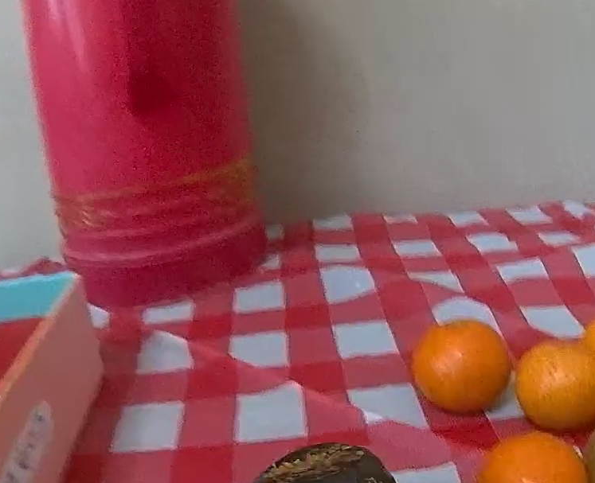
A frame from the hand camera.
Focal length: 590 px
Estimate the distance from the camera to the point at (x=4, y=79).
About 46.9 centimeters.
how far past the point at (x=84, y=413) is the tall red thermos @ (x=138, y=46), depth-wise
That's about 5.7 centimeters.
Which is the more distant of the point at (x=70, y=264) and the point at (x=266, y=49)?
the point at (x=266, y=49)
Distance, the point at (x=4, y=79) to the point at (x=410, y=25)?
Close to 34.7 centimeters.
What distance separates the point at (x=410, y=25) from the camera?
Looks like 47.0 centimeters.
